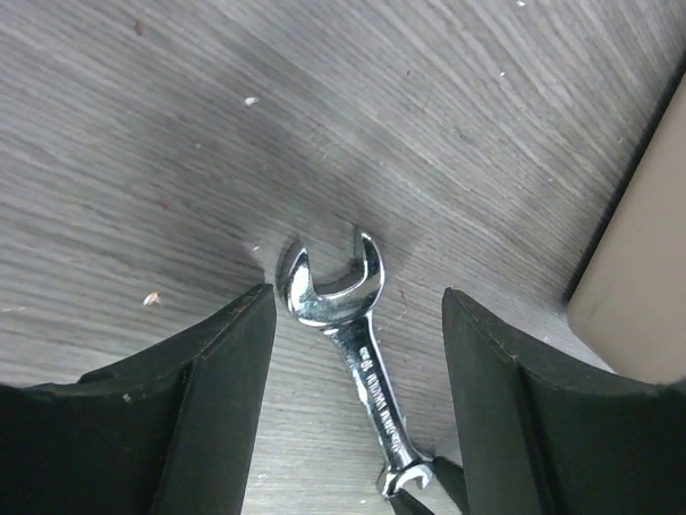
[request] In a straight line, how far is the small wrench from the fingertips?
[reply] 0.7 in
